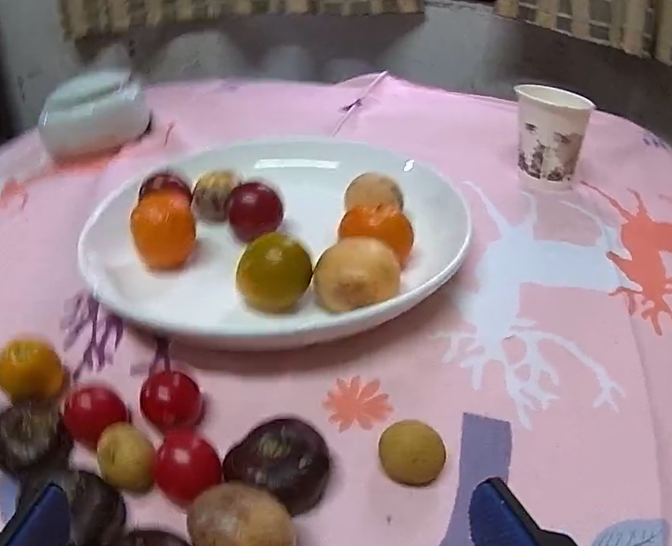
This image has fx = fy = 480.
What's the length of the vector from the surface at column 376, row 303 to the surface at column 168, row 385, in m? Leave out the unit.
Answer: 0.107
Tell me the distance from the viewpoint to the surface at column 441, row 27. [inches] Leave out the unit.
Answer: 36.7
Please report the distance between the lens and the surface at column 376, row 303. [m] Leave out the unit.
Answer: 0.237
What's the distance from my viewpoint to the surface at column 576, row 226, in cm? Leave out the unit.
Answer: 33.8
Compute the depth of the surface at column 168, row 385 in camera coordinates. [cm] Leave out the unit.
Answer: 19.6
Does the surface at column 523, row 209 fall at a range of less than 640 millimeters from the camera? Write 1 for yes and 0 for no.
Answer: 1
